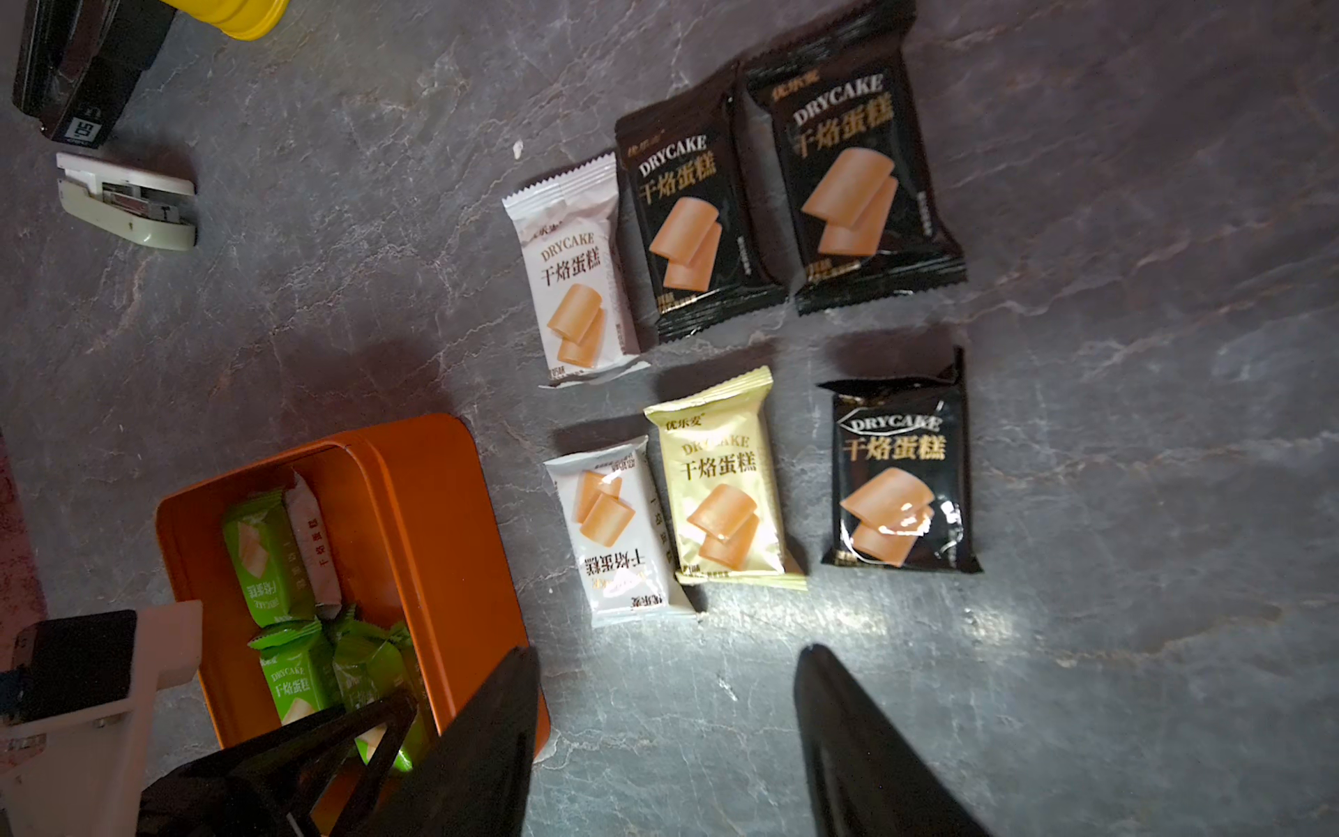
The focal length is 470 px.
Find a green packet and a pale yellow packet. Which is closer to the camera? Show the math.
Green packet: at (258, 530), depth ≈ 27.7 cm
Pale yellow packet: at (713, 428), depth ≈ 18.9 cm
Compare the depths: 18.9 < 27.7
Answer: pale yellow packet
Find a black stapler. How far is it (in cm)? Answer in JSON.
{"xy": [109, 36], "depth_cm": 28.4}
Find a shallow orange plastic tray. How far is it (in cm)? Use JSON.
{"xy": [397, 478], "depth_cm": 21.5}
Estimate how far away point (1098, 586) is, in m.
0.16
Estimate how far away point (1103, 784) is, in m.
0.17
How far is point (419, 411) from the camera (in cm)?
26.5
